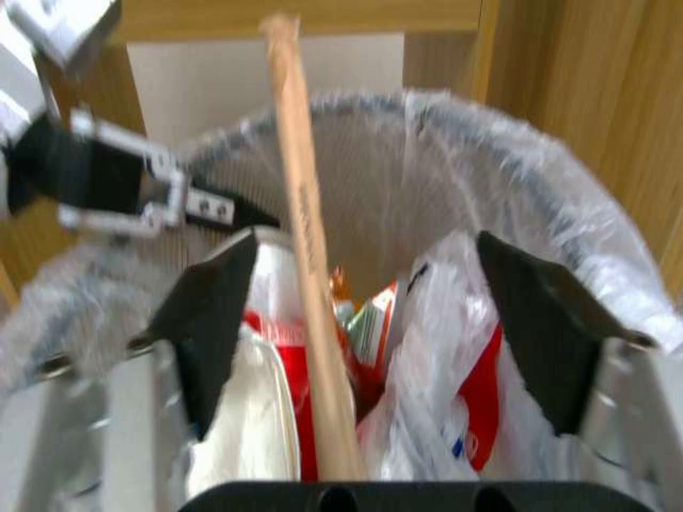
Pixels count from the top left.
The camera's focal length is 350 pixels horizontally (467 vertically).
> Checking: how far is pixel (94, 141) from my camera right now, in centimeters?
~15.0 cm
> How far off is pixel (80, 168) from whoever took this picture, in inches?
~5.8 in
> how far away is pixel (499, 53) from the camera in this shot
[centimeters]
~37.1 cm
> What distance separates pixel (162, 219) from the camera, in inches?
~6.9 in
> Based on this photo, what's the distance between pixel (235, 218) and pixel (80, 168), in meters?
~0.077 m
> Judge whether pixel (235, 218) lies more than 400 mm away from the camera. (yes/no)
no
